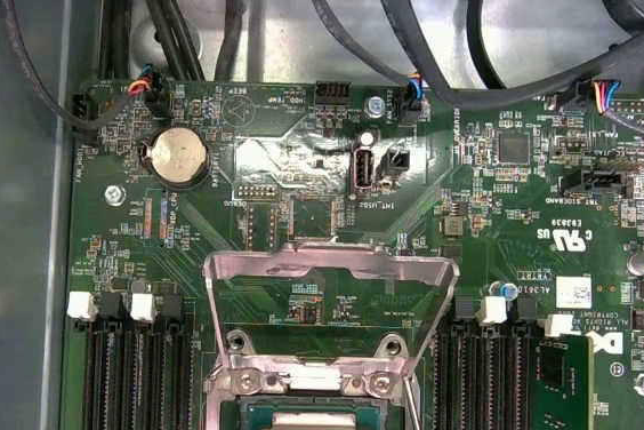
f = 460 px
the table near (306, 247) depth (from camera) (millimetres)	Not found
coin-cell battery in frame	True
